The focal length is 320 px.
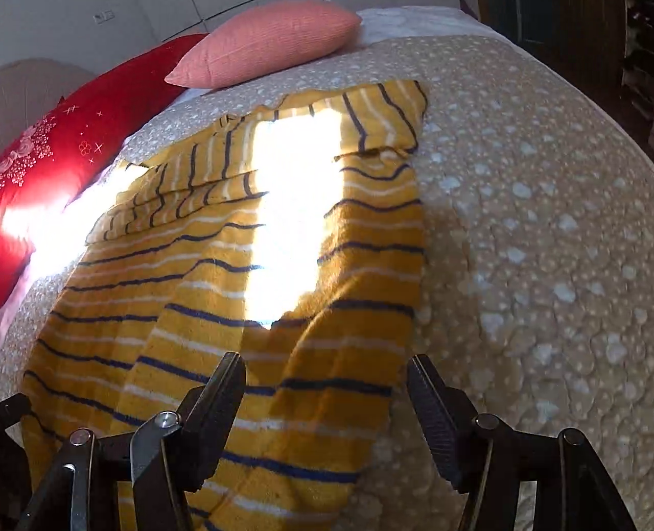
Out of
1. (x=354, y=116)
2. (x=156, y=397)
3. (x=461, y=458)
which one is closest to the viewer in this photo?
(x=461, y=458)

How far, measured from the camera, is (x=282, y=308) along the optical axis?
0.617ft

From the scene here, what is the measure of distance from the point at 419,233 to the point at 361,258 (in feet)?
0.140

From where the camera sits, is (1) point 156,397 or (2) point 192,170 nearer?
(1) point 156,397

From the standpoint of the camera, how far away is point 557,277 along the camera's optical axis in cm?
15.1

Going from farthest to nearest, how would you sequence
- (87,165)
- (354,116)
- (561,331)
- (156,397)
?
(87,165), (354,116), (156,397), (561,331)

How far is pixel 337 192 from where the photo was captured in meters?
0.226

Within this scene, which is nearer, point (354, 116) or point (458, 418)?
point (458, 418)

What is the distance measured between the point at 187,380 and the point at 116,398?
0.075 m

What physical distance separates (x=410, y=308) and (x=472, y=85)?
335 millimetres

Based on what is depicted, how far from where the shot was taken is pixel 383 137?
23.6 centimetres

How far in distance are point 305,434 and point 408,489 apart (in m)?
0.055

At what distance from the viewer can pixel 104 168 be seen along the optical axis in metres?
0.559

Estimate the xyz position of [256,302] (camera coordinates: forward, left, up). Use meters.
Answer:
(0.195, 0.045, -0.023)

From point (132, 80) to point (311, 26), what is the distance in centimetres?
51.2

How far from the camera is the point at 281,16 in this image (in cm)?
45.1

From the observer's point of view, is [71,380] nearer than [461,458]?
No

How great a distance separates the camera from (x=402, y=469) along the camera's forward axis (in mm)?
119

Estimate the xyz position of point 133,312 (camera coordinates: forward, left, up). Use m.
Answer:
(0.219, 0.158, -0.037)

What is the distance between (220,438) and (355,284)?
0.106 m

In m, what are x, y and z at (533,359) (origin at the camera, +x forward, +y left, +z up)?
(0.130, -0.105, -0.047)

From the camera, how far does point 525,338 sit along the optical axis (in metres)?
0.138

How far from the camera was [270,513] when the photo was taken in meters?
0.099
